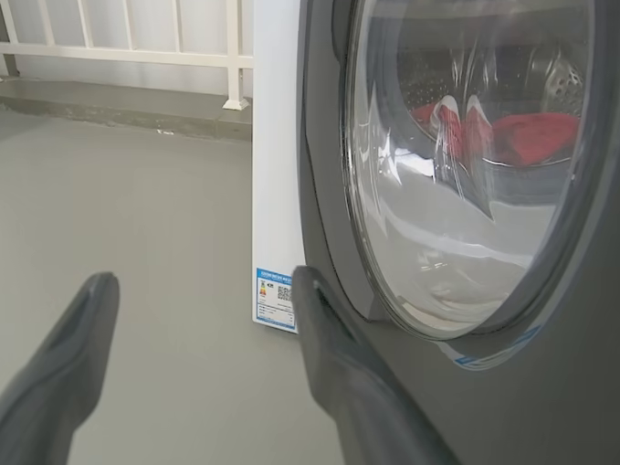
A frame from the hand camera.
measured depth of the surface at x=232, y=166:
4 feet
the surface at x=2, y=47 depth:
5 feet
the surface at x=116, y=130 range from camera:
5 feet
